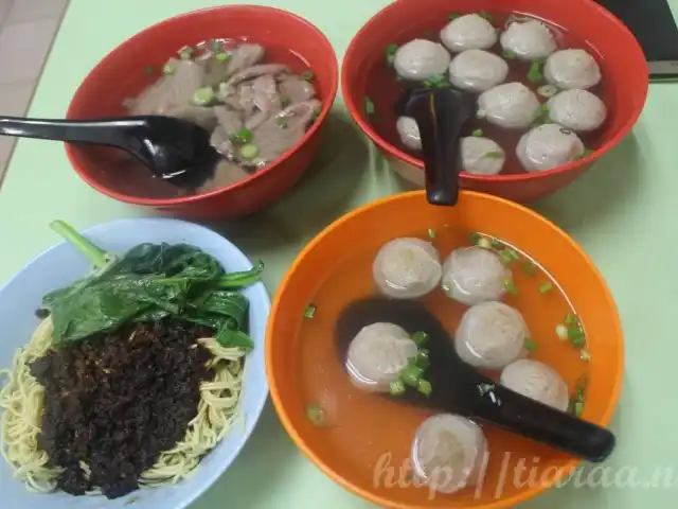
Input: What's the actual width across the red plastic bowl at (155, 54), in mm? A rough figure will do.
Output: 157 millimetres
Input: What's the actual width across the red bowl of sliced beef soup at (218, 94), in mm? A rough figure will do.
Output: 157 millimetres
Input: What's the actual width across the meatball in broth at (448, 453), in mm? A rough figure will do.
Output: 34 millimetres
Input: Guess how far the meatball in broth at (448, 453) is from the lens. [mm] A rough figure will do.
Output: 410 millimetres
